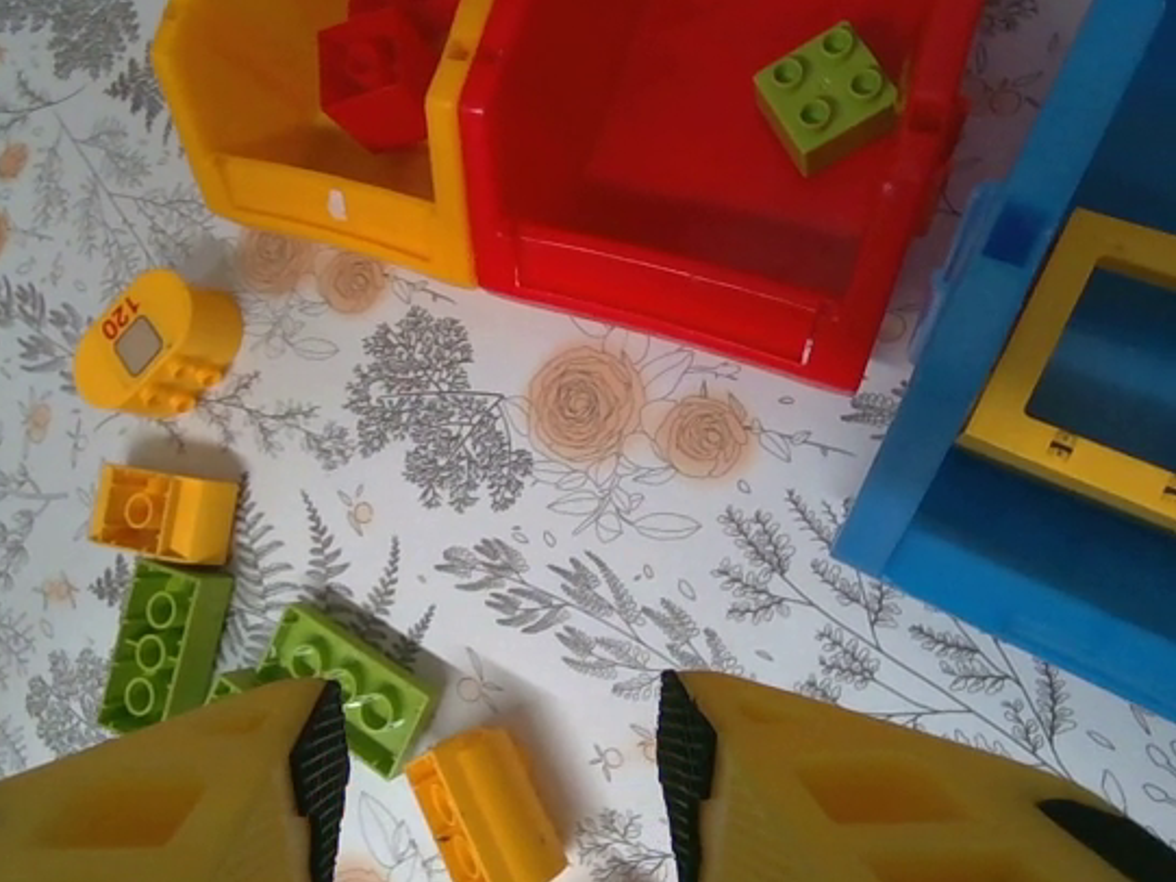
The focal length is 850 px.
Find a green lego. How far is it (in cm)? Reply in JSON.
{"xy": [827, 92], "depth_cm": 25.4}
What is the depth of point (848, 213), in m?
0.263
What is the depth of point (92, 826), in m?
0.067
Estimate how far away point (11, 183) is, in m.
0.416
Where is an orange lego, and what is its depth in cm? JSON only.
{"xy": [485, 815], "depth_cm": 24.5}
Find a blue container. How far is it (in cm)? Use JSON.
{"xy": [964, 500], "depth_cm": 23.9}
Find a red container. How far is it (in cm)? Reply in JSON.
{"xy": [659, 283], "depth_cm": 24.2}
